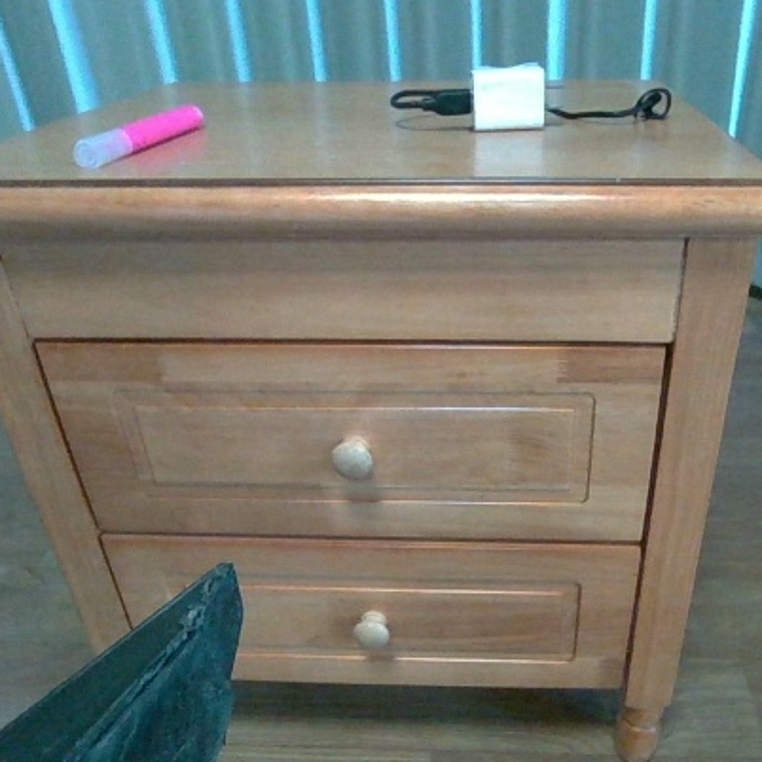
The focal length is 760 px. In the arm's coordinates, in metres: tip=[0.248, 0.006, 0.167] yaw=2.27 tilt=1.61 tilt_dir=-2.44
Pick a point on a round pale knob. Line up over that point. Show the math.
Round pale knob: pixel (355, 455)
Spot straight below the gripper: below the picture
Gap right in the picture ≈ -0.086 m
Gap up in the picture ≈ 0.309 m
Picture right, in the arm's axes = (cos(yaw), sin(yaw)) = (cos(2.27), sin(2.27)) = (-0.644, 0.765)
Picture up, in the arm's axes = (-sin(yaw), cos(yaw)) = (-0.765, -0.644)
Move = gap right * picture right + gap up * picture up = -0.086 * (-0.644, 0.765) + 0.309 * (-0.765, -0.644) = (-0.181, -0.265) m
New position = tip + move = (0.248, 0.006) + (-0.181, -0.265) = (0.067, -0.259) m
Distance to move = sqrt((-0.181)^2 + (-0.265)^2) = 0.321 m
Lined up to begin with (within 0.02 m)? 0.321 >= 0.02, so no
